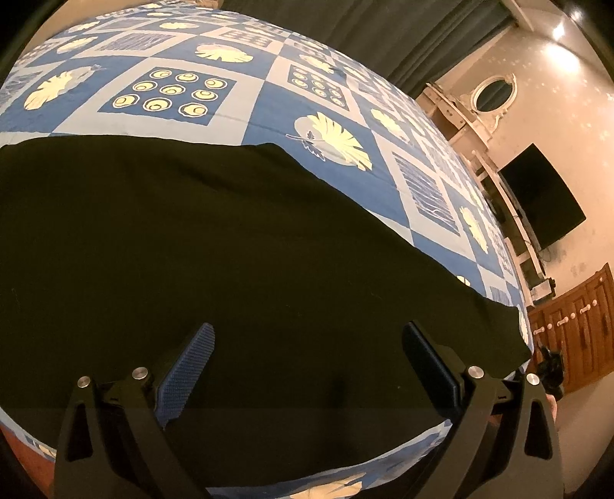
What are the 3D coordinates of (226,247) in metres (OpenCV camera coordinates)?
(-0.051, -0.007, 0.143)

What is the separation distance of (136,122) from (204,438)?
262mm

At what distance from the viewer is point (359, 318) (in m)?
0.17

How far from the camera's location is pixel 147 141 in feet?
0.46

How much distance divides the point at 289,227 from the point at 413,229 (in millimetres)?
182

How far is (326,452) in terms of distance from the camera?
109 millimetres

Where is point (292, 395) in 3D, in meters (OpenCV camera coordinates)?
(-0.008, 0.081, 0.122)

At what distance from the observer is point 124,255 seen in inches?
4.17

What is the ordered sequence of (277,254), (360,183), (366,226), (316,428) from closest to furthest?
1. (316,428)
2. (277,254)
3. (366,226)
4. (360,183)

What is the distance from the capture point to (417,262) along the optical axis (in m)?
0.23

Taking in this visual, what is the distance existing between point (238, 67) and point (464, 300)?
0.50m

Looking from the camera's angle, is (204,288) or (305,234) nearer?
(204,288)

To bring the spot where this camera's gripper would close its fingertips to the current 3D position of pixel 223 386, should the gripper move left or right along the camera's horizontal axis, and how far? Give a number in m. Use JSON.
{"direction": "left", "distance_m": 0.044}

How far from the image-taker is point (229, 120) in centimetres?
21.4

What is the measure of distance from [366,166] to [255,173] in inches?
7.05

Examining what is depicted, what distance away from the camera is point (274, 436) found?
0.10 m

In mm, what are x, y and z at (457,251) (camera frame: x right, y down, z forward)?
(244, -11, 331)

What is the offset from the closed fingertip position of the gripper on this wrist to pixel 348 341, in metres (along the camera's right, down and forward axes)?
(0.028, 0.022, 0.022)

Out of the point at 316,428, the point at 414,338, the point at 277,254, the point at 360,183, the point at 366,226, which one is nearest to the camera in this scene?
the point at 414,338

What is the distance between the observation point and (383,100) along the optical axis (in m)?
0.64

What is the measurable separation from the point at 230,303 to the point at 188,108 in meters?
0.22

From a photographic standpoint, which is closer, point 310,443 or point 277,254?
point 310,443

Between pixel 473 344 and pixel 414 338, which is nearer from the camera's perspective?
pixel 414 338

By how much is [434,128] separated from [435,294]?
3.678 ft

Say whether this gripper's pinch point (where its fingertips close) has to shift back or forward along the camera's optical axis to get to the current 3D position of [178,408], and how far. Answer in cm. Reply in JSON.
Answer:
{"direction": "back", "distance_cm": 6.8}

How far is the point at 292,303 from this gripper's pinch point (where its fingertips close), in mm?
20

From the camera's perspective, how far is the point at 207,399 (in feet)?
0.33
